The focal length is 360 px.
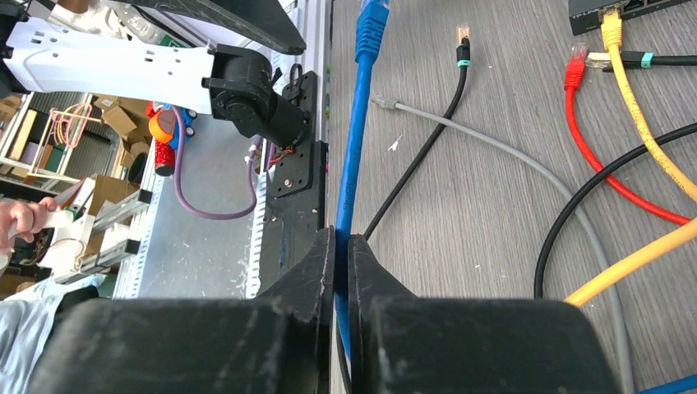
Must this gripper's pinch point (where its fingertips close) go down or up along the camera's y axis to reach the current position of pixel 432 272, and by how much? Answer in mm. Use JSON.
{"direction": "down", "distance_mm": 52}

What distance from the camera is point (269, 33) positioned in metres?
0.183

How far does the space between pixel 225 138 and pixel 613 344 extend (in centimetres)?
64.1

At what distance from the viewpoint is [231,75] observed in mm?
409

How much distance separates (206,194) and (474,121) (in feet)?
1.619

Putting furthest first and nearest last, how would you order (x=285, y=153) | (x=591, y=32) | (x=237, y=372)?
(x=285, y=153), (x=591, y=32), (x=237, y=372)

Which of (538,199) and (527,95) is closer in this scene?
(538,199)

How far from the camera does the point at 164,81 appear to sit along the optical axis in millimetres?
389

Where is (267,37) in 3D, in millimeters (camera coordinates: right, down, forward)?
(-43, -83, 183)

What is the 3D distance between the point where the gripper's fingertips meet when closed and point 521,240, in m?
0.202

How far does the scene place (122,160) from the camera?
2.988m

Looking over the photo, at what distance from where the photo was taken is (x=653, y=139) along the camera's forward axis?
245mm

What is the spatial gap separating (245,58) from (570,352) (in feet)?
1.488

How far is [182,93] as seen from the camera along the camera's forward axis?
401 millimetres

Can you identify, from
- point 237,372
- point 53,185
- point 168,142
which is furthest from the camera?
point 53,185

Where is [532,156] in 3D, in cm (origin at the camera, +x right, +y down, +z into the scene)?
(15.8, -3.6, 30.8)

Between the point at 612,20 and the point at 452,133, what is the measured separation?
15.5cm

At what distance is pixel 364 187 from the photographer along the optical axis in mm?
415

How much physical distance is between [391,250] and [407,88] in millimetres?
197

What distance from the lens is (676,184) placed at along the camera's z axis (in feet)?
0.790

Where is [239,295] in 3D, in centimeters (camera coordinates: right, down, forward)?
(-15.4, 13.4, 49.1)

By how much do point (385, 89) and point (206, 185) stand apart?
394 millimetres

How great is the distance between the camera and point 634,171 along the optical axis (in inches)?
10.15

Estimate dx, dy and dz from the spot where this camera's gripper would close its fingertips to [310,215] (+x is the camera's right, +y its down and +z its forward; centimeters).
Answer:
(-4.8, 0.5, 30.3)

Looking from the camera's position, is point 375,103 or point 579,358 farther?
point 375,103

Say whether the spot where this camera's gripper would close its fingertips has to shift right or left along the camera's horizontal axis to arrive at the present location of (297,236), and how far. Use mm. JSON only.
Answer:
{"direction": "left", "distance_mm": 65}

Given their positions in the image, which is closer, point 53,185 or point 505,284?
point 505,284
